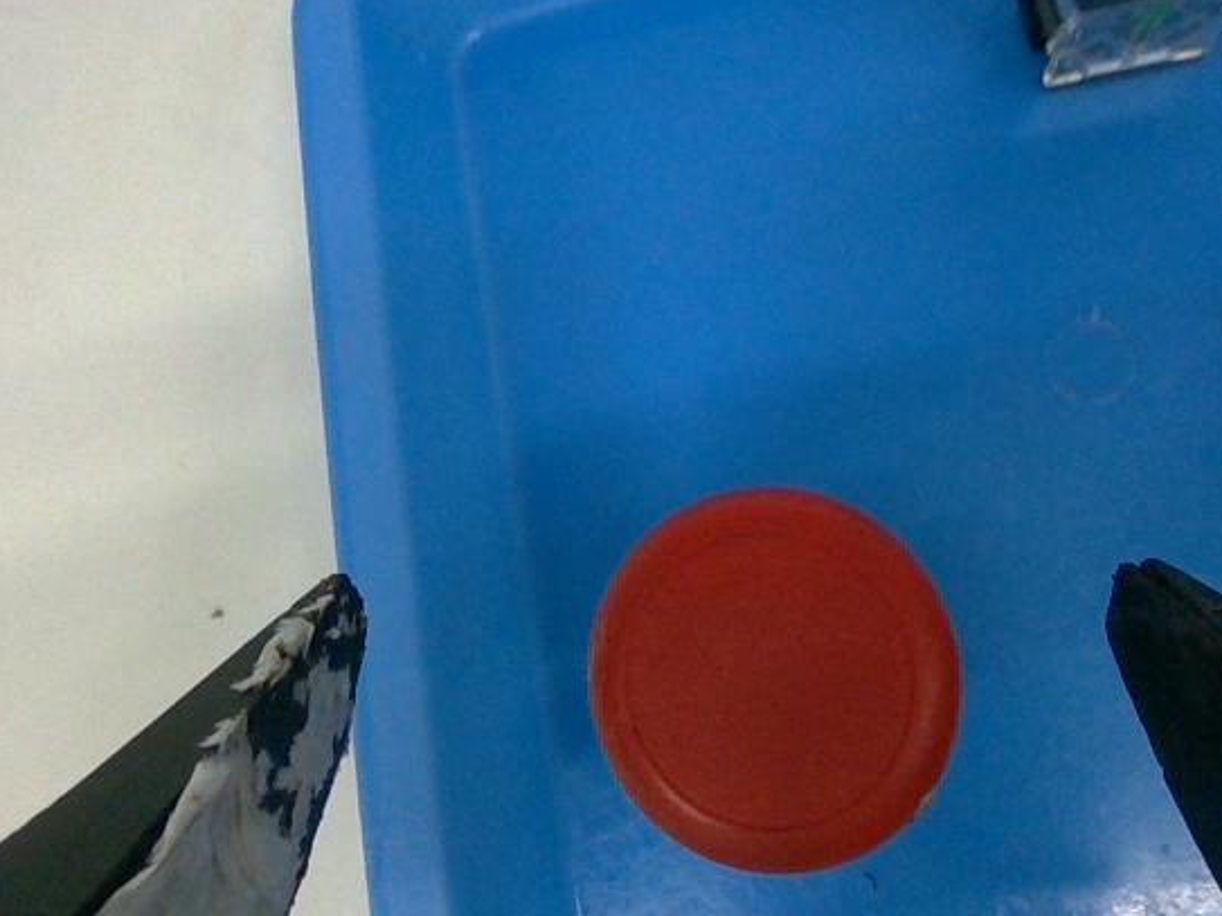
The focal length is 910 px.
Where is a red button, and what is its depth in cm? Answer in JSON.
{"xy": [773, 676], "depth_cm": 8.9}
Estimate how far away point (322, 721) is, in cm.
8.9
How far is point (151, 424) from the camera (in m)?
0.19
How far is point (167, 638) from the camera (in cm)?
17.6
